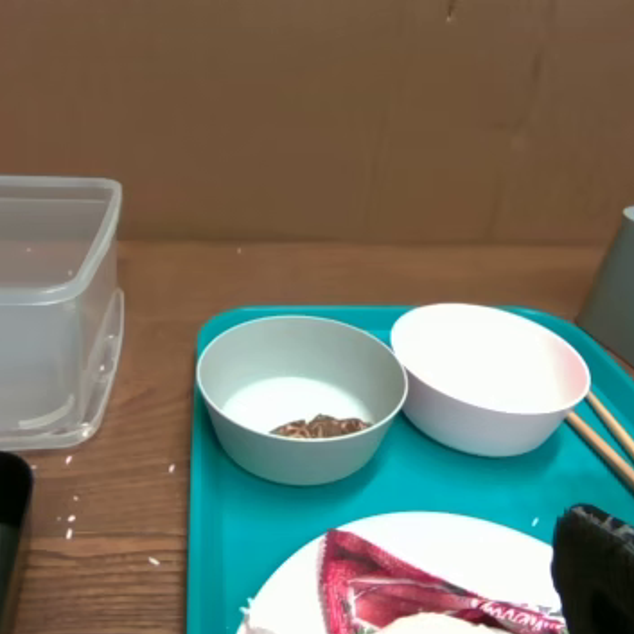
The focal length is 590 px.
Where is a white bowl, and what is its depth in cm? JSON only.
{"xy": [498, 374], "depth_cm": 40.2}
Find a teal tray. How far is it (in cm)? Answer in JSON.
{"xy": [254, 518], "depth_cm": 30.4}
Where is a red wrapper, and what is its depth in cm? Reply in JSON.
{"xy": [378, 589], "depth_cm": 24.5}
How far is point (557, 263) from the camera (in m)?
0.63
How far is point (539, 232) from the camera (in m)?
0.65
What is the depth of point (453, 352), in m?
0.41
